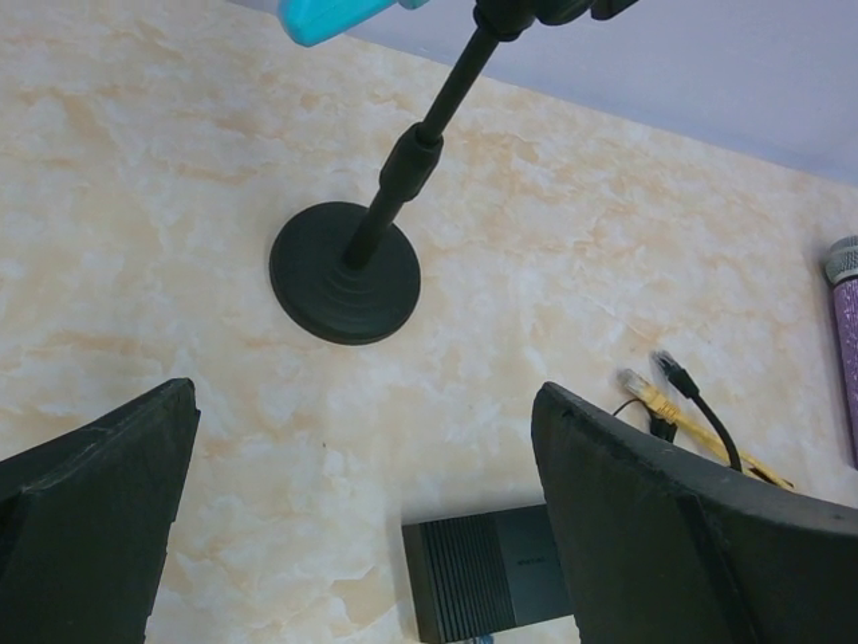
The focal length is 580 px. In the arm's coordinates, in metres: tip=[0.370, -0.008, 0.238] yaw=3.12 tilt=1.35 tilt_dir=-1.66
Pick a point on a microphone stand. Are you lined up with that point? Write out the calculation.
Microphone stand: at (343, 275)
Spot straight below the gripper: (251, 521)
Offset right in the picture ≈ 0.048 m
Offset up in the picture ≈ 0.159 m
Picture right, in the arm's axes = (cos(yaw), sin(yaw)) = (cos(3.12), sin(3.12)) = (-1.000, 0.022)
Picture up, in the arm's axes = (-sin(yaw), cos(yaw)) = (-0.022, -1.000)
Move = offset right × picture right + offset up × picture up = 0.048 × (-1.000, 0.022) + 0.159 × (-0.022, -1.000) = (-0.051, -0.158) m
New position = tip + move = (0.370, -0.008) + (-0.051, -0.158) = (0.319, -0.166) m
Length of the move = √((-0.051)² + (-0.158)²) = 0.166 m
Lined up (within 0.02 m)? 0.166 ≥ 0.02, so no
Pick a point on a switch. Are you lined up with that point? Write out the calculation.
Switch: at (484, 577)
Spot straight below the gripper: (251, 521)
Offset right in the picture ≈ 0.135 m
Offset up in the picture ≈ -0.030 m
Picture right, in the arm's axes = (cos(yaw), sin(yaw)) = (cos(3.12), sin(3.12)) = (-1.000, 0.022)
Picture up, in the arm's axes = (-sin(yaw), cos(yaw)) = (-0.022, -1.000)
Move = offset right × picture right + offset up × picture up = 0.135 × (-1.000, 0.022) + (-0.030) × (-0.022, -1.000) = (-0.134, 0.033) m
New position = tip + move = (0.370, -0.008) + (-0.134, 0.033) = (0.236, 0.025) m
Length of the move = √((-0.134)² + 0.033²) = 0.138 m
Lined up (within 0.02 m)? 0.138 ≥ 0.02, so no
